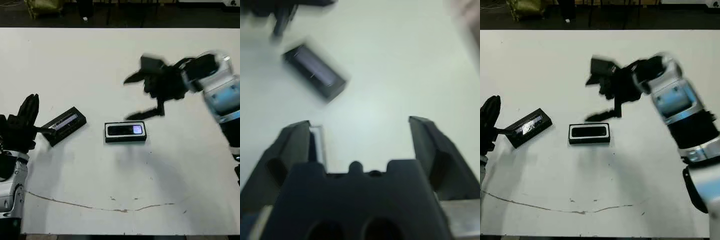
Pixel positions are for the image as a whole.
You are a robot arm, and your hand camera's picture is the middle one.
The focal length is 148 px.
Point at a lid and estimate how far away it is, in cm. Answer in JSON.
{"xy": [314, 73], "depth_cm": 25.9}
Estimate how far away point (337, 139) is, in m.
0.256
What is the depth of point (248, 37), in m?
0.268
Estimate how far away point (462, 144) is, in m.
0.354
